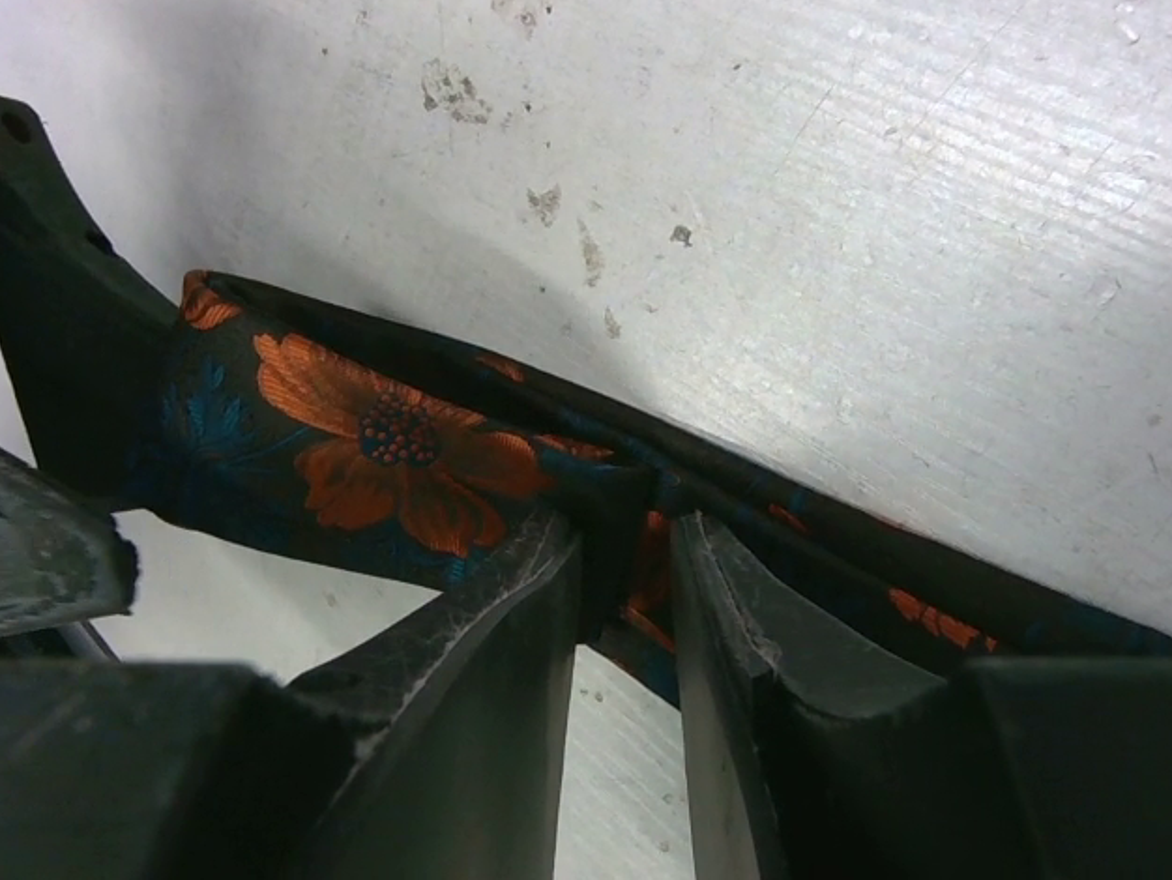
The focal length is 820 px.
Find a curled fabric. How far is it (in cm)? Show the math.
Pixel: (358, 444)
Edges: (620, 663), (700, 439)
Size in the image = √((700 − 620)² + (663 − 439)²) = 238 px
True size ≈ 4.7 cm
Distance from the camera = focal length × true size ÷ size in the image = 820 × 4.7 ÷ 238 = 16.2 cm
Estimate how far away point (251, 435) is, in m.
0.154
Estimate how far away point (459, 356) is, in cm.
17.7
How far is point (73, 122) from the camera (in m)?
0.261
